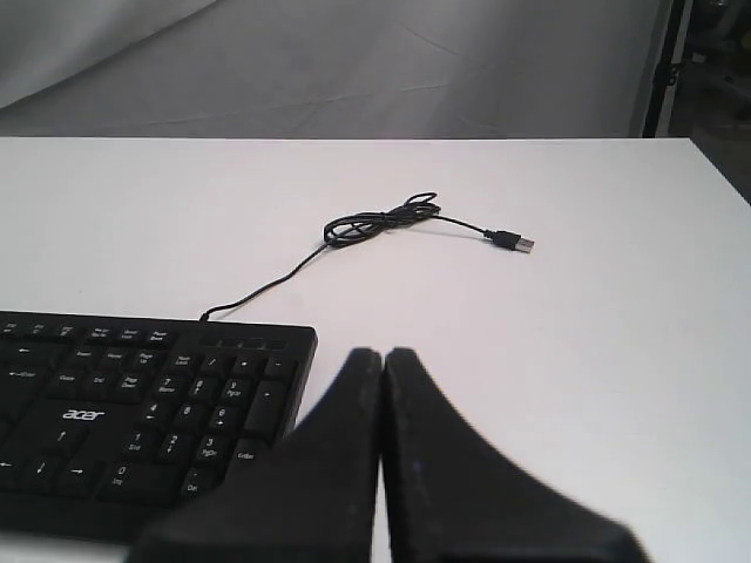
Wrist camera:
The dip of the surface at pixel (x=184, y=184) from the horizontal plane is 0 degrees.
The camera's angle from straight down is 53 degrees.
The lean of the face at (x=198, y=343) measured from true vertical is 85 degrees.
